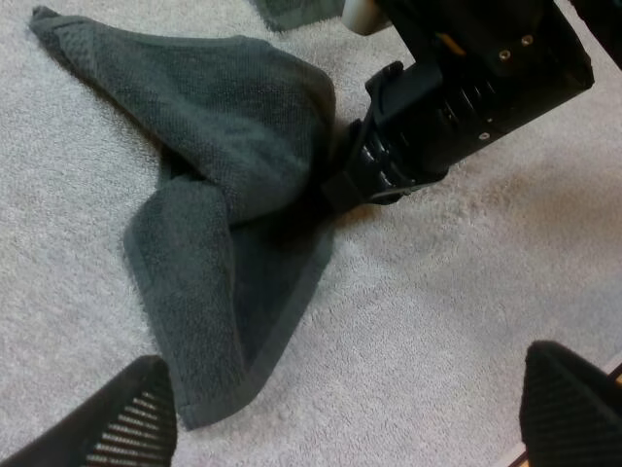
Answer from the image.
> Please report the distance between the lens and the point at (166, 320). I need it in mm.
The point at (166, 320) sits about 344 millimetres away.
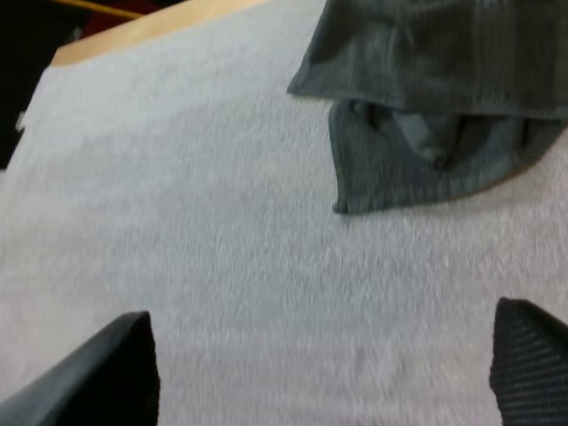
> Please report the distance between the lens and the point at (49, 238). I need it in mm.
The point at (49, 238) sits about 672 millimetres away.
